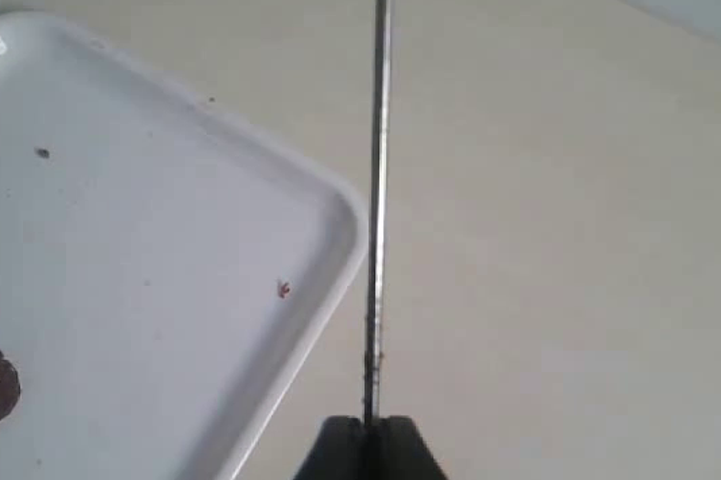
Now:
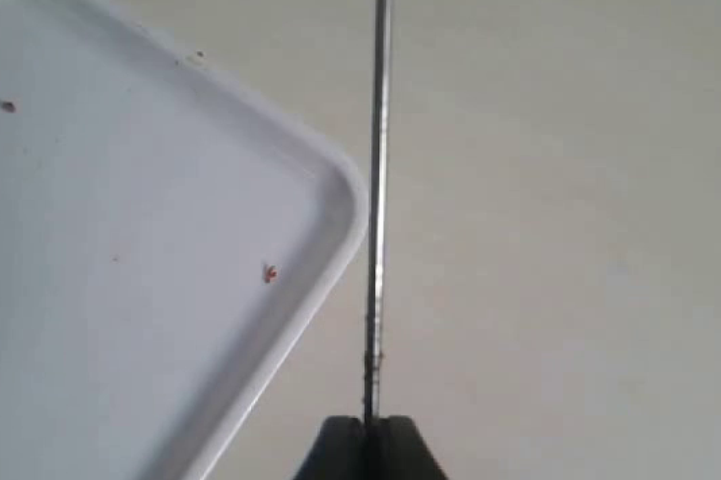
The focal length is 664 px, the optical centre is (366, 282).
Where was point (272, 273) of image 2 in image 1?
[285, 288]
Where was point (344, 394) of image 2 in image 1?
[354, 396]
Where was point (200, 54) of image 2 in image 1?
[212, 100]
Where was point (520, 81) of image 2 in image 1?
[499, 109]
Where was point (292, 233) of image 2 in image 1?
[300, 255]
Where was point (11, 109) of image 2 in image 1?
[46, 156]
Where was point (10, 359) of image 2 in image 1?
[57, 377]
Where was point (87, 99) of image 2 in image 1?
[113, 143]
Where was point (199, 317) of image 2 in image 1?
[221, 333]
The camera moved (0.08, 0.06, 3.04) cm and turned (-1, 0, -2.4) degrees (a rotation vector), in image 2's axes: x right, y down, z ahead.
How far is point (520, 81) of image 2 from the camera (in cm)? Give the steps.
Match in image 1: (499, 109)
Lens distortion: small
Corrected for the turn = (499, 109) rotated by (1, 0, 2.4) degrees = (507, 102)
Parallax in y = 102 - 81 = 21 px
Pixels from centre = 102 - 282 = -180 px
Depth = (focal length * move down - pixels from centre * move ahead) / parallax = (664 * 0.06 - (-180) * 3.04) / 21 = (39.84 - (-547.2)) / 21 = 587.04 / 21 = 28.0 cm
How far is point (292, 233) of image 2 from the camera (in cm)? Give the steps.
Match in image 1: (300, 255)
Lens distortion: small
Corrected for the turn = (300, 255) rotated by (1, 0, 2.4) degrees = (301, 241)
Parallax in x = 301 - 292 = 9 px, too small to triangulate
Estimated depth: about 25.4 cm
